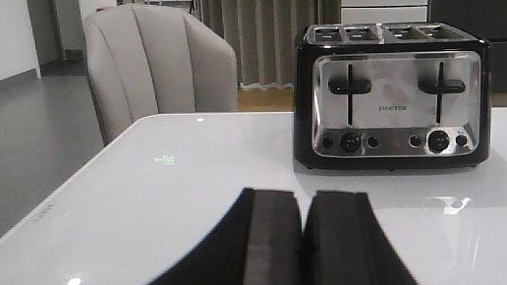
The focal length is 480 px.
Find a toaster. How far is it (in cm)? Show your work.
Position in the image: (393, 95)
Edge pixels: (295, 95), (489, 95)
Apparent size = 489 − 295 = 194 px
Physical size ≈ 25.0 cm
Distance = focal length × physical size ÷ apparent size = 480 × 25.0 ÷ 194 = 61.9 cm
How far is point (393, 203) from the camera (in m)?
0.57
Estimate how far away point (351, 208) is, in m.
0.11
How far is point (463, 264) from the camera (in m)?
0.45
